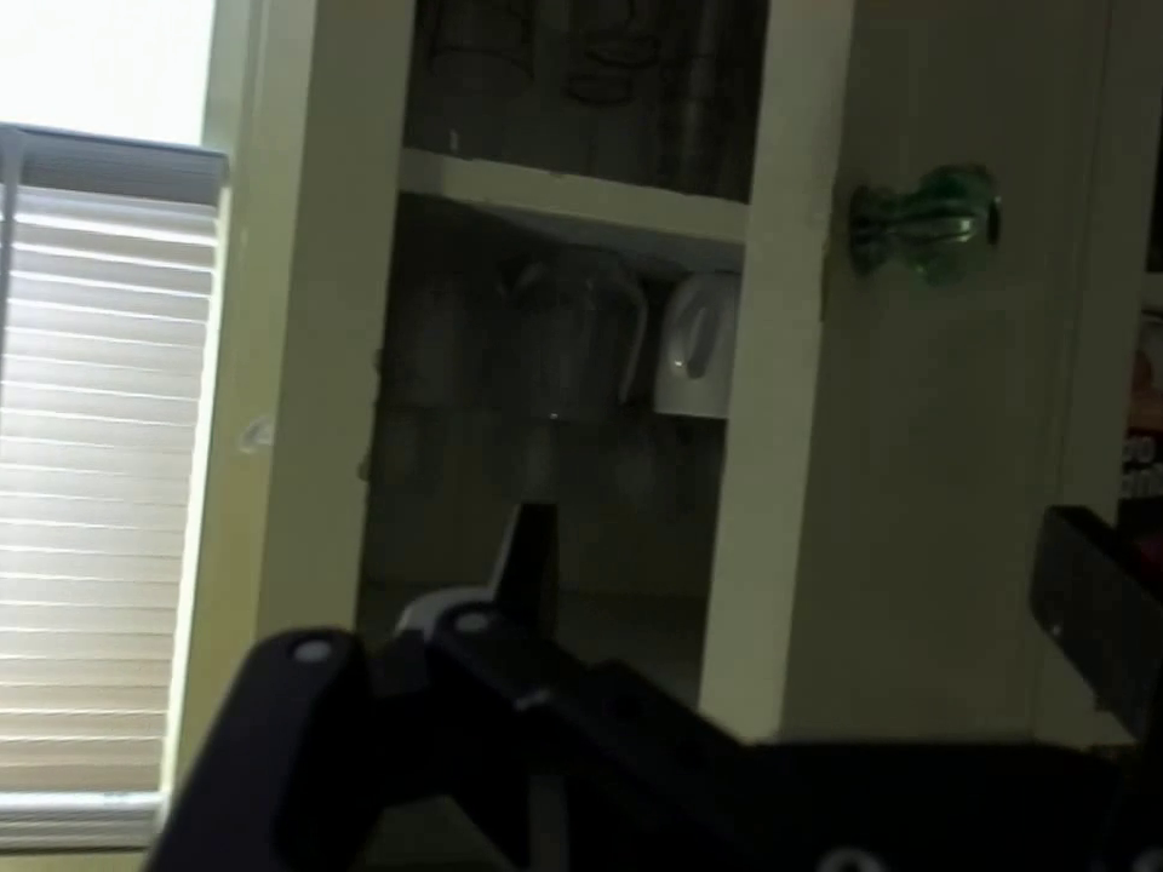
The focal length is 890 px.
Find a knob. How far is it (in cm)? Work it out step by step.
Location: (927, 228)
Endpoints: (849, 225), (1000, 225)
Apparent size = 1000 - 849 = 151 px
Actual size ≈ 3.3 cm
Depth = focal length × actual size / apparent size = 890 × 3.3 / 151 = 19.5 cm
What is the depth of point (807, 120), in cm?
20.8
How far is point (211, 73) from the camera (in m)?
0.74
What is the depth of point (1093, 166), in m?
0.53
